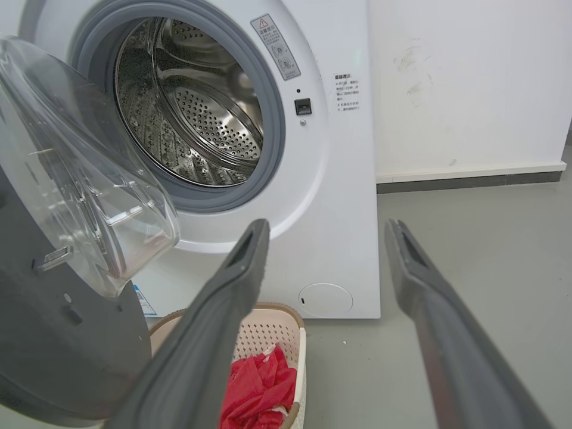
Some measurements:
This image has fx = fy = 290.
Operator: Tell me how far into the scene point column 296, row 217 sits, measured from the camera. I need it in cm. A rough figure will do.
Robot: 51 cm.
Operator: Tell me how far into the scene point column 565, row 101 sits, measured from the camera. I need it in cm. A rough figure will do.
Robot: 79 cm.
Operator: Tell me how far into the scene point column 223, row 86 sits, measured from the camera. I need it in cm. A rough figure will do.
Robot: 81 cm.
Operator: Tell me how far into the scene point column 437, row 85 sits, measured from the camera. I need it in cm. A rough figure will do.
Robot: 86 cm.
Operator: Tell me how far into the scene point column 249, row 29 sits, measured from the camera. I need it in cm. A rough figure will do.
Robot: 38 cm.
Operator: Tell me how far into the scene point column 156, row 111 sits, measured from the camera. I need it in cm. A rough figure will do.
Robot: 85 cm.
